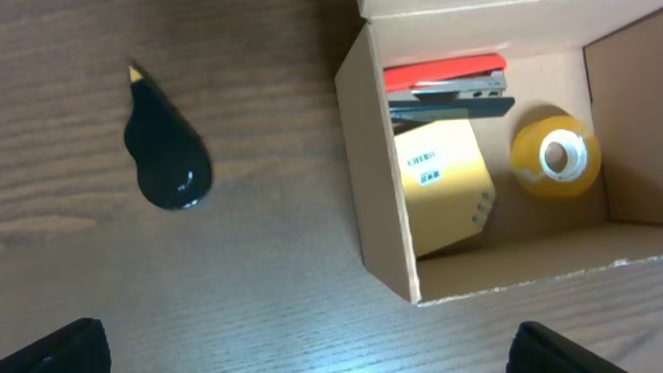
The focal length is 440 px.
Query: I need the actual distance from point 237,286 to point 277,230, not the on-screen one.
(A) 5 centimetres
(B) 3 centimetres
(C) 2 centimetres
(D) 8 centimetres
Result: (A)
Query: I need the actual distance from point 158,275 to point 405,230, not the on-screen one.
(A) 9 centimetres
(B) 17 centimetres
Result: (B)
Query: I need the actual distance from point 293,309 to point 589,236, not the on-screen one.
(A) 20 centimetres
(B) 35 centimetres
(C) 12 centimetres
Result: (A)
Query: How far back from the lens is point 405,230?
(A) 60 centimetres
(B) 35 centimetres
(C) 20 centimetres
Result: (C)
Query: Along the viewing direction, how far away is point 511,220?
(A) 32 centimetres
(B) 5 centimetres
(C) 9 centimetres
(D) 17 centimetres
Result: (A)
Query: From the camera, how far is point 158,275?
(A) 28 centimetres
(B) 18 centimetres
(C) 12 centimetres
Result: (A)
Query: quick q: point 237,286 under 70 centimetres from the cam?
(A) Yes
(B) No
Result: (A)
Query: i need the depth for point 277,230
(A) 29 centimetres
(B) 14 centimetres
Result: (A)
